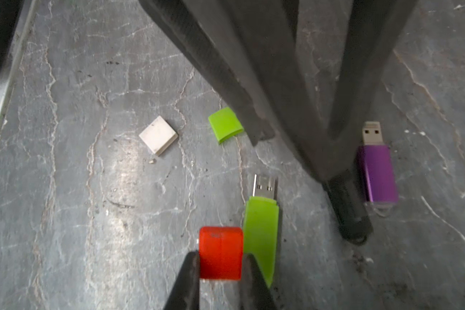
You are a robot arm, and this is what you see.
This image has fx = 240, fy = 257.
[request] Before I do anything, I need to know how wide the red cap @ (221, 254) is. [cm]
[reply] 1.7 cm
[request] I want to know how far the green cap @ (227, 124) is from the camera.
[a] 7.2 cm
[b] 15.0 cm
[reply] [b]
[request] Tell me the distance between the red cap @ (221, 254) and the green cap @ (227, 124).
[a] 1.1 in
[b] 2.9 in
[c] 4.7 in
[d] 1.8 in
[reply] [b]
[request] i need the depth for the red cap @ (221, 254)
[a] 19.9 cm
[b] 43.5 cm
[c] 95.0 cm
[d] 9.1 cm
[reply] [d]
